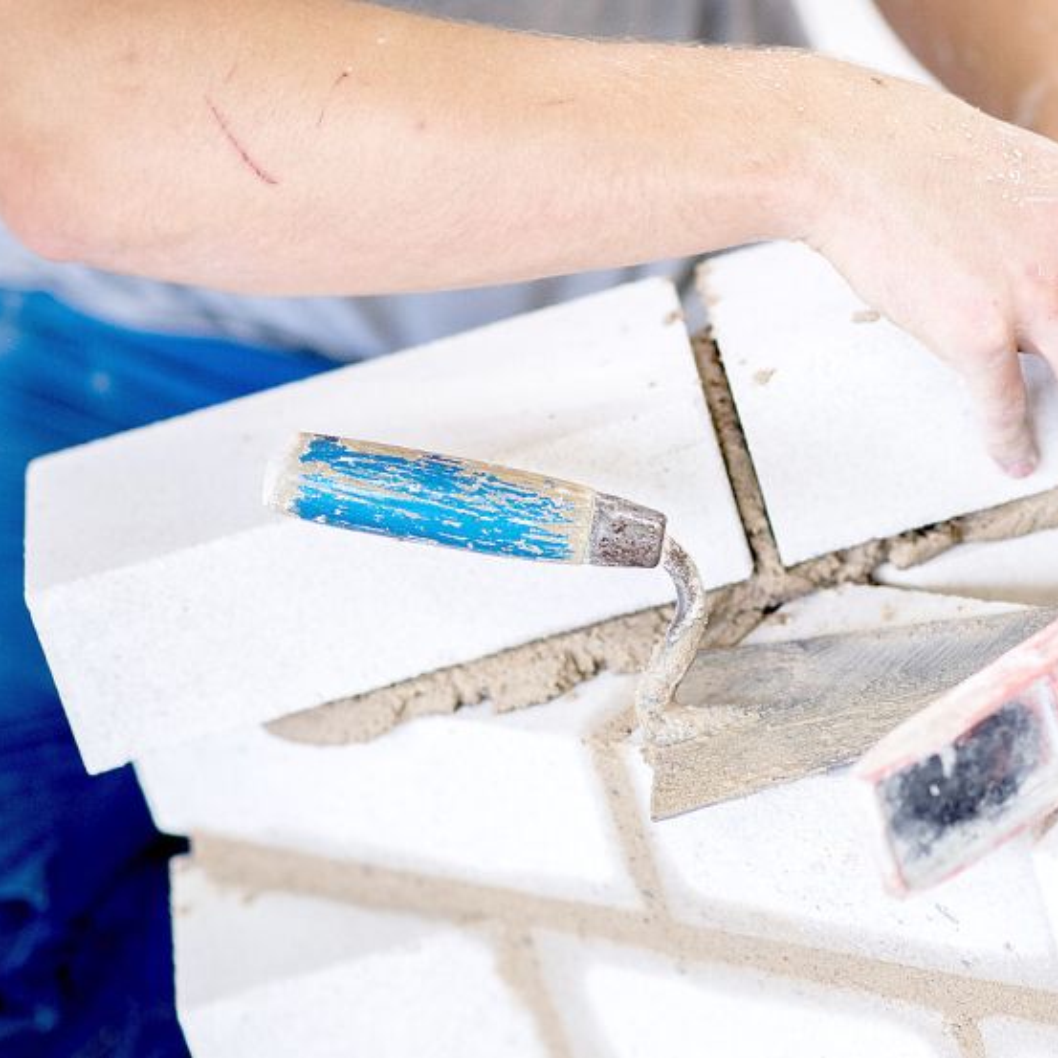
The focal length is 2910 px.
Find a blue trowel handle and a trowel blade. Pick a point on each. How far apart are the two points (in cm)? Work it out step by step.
Blue trowel handle: pixel (458, 504), depth: about 89.1 cm
Trowel blade: pixel (810, 705), depth: about 93.1 cm
Difference in the image plane: about 12.5 cm
Depth difference = 93.1 - 89.1 = 4.0 cm
Straight-line distance = sqrt(difference in the image plane^2 + depth difference^2) = sqrt(12.5^2 + 4.0^2) = 13.1 cm
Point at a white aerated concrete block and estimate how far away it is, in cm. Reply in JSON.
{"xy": [923, 406], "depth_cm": 97.7}
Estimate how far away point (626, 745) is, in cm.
96.0
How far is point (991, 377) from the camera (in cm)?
92.6
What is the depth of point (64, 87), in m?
0.930
